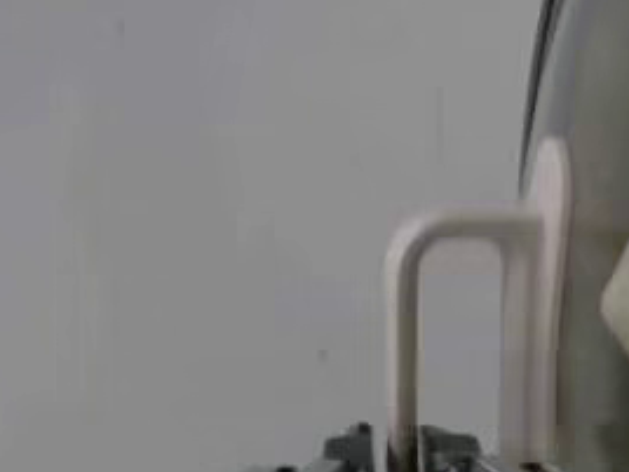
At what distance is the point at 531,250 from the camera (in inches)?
9.11

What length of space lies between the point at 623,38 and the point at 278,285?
0.316 meters

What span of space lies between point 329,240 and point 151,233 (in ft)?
0.408

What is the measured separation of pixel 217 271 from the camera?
54.5 cm

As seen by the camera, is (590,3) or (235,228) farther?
(235,228)

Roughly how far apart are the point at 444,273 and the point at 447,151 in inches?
3.35

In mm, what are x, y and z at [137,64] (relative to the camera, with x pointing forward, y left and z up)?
(539, 120, 117)

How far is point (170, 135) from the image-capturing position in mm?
540

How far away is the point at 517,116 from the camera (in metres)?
0.527

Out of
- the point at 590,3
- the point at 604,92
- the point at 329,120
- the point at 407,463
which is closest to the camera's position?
the point at 407,463

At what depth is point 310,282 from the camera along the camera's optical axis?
0.544 meters

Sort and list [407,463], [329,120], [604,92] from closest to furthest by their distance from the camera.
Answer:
[407,463], [604,92], [329,120]

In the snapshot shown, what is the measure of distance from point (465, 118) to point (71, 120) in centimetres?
27.2

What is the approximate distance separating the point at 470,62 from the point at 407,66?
43 mm

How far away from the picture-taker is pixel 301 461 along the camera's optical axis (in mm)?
559

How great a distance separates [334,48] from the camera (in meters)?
0.531

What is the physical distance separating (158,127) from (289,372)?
19.3 cm

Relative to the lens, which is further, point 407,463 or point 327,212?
point 327,212

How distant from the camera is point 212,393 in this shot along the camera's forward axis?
553mm

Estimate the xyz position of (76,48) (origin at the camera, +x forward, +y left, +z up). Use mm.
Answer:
(540, 162, 128)

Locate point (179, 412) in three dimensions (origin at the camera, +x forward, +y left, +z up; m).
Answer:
(0.554, 0.096, -0.126)

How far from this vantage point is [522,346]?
23.6 centimetres

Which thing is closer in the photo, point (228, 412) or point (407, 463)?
point (407, 463)
